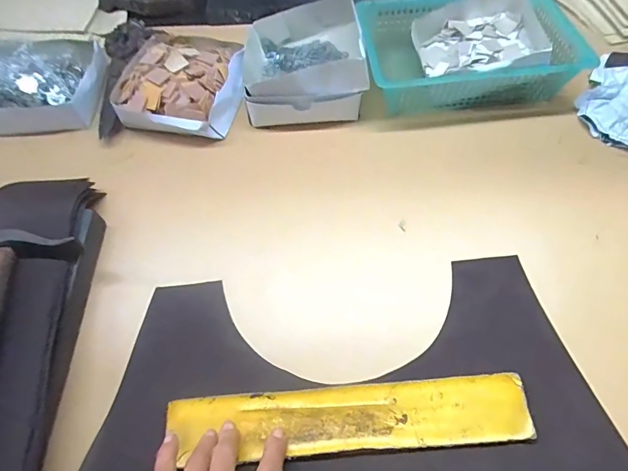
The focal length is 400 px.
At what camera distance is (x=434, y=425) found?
0.298 metres

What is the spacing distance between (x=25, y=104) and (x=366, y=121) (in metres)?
0.401

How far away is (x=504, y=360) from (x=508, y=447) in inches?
2.52

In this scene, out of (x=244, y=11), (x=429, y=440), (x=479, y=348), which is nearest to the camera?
(x=429, y=440)

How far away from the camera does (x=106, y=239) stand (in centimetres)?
40.5

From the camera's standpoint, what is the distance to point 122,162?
455 mm

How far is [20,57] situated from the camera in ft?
1.621

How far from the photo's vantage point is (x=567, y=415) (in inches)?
11.29

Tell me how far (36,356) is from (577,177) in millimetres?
520

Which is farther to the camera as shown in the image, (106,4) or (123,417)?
(106,4)

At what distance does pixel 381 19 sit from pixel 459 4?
10.2 centimetres

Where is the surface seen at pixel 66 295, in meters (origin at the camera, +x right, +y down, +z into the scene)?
(-0.205, 0.050, 0.343)

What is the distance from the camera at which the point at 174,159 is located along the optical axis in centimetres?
45.6

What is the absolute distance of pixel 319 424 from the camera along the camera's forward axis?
0.302 m

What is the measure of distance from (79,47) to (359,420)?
556 mm

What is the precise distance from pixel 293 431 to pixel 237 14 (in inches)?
21.92

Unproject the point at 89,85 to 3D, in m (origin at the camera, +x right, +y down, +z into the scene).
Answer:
(-0.269, -0.180, 0.495)

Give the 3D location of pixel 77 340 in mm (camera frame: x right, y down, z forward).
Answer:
(-199, 89, 348)

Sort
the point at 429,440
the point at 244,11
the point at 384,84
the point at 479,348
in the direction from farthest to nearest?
1. the point at 244,11
2. the point at 384,84
3. the point at 479,348
4. the point at 429,440

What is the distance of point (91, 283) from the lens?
1.239 ft

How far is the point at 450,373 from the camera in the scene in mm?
319

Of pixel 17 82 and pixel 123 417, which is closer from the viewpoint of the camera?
pixel 123 417

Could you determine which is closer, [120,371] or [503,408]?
[503,408]
